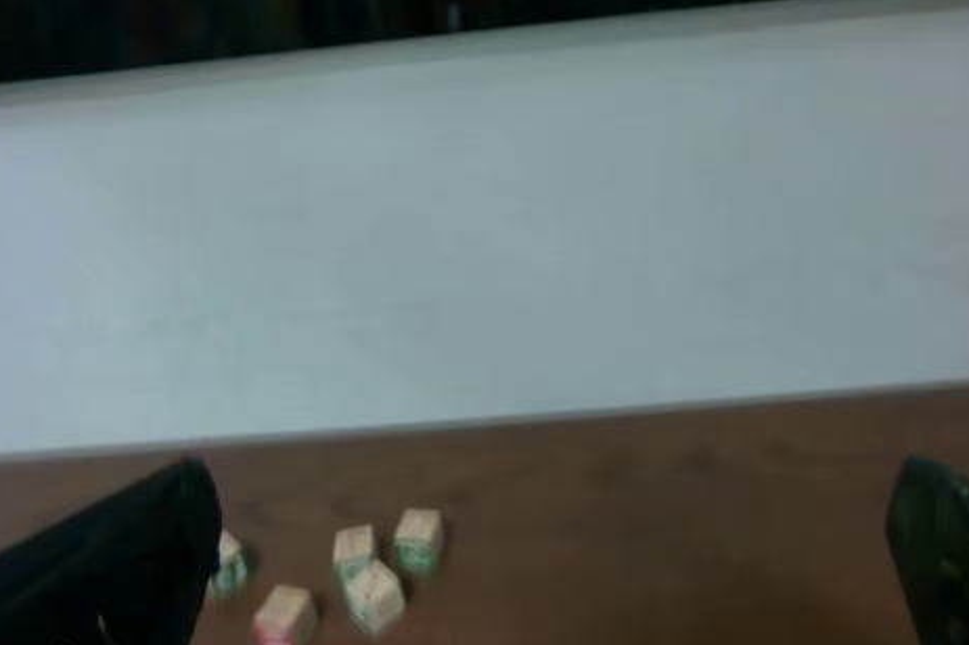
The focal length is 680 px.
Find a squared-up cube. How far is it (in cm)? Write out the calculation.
Location: (285, 618)
Endpoints: (256, 616), (317, 616)
Span in pixels = 317 - 256 = 61 px
Actual span ≈ 4.2 cm
Distance = focal length × actual span / span in pixels = 680 × 4.2 / 61 = 46.8 cm
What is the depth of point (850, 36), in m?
0.564
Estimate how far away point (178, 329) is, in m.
0.655
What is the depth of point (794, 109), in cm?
58.8
